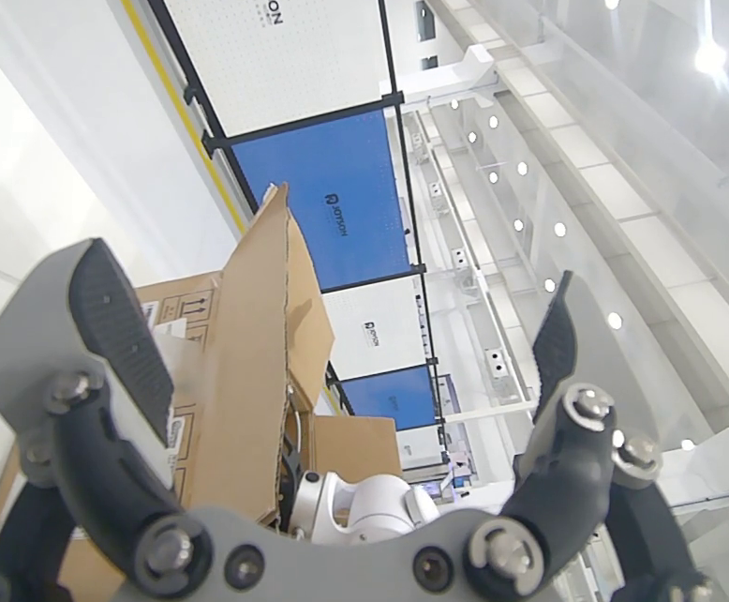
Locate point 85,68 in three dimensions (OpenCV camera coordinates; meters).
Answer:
(-1.024, -0.847, 1.475)

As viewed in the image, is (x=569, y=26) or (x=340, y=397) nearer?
(x=340, y=397)

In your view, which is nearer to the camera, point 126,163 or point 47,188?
point 47,188

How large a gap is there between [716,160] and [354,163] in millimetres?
4172

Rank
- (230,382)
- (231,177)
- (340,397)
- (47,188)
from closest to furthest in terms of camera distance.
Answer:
1. (230,382)
2. (47,188)
3. (231,177)
4. (340,397)

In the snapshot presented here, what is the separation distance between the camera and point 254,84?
2.330 m

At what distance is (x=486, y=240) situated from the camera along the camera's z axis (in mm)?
7675

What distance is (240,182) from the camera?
284.1 centimetres

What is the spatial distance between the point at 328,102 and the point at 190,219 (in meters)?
1.022

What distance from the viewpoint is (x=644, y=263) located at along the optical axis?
5.390 meters

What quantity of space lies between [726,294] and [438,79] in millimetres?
4618

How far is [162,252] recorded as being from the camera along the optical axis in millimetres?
1870

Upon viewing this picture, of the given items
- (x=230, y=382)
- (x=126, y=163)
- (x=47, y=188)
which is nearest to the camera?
(x=230, y=382)

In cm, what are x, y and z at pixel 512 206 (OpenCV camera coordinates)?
(255.1, -163.1, 775.7)

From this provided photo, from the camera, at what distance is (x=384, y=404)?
5.070 meters

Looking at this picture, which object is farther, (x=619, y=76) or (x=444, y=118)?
(x=444, y=118)

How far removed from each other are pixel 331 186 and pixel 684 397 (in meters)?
5.133

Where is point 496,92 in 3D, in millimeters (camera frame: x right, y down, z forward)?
(2123, -3340, 6968)

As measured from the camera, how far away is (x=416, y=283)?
11.933 feet

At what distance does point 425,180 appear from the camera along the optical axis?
24.582 feet

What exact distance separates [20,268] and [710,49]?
5773 mm

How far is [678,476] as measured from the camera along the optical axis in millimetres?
5372

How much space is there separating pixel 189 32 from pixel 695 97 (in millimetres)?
5029
